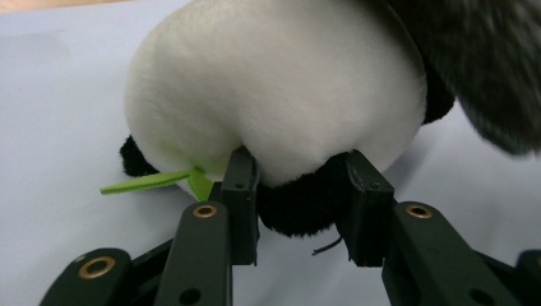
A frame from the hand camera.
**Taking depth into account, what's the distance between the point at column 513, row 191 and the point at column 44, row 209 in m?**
0.358 m

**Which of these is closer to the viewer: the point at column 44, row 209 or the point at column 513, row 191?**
the point at column 44, row 209

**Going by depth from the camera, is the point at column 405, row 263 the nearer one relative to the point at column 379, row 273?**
yes

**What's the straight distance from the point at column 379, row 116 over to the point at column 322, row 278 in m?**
0.102 m

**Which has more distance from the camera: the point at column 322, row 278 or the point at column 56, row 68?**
the point at column 56, row 68

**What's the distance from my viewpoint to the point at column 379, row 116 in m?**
0.099 m

